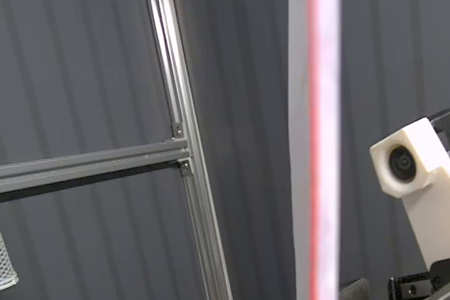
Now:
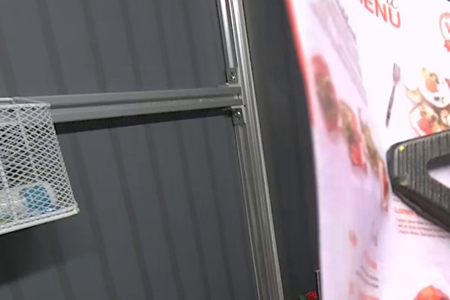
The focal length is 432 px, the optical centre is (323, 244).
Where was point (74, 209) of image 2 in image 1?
[13, 279]
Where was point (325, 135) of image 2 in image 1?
moved
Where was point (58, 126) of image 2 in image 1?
out of view
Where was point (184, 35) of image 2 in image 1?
[128, 96]
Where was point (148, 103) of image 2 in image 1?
[92, 164]
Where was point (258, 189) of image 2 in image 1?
[209, 235]
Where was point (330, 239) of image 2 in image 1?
moved
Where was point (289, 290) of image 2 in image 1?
out of view
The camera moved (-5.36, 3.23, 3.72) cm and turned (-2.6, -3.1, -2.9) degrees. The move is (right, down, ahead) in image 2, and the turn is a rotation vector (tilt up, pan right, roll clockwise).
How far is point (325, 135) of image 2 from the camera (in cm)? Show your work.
Match in image 1: it moved, so can't triangulate
Depth by eye: about 8.8 cm
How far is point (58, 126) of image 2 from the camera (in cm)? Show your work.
Match in image 1: out of view, so can't triangulate
Depth by eye: about 54.6 cm
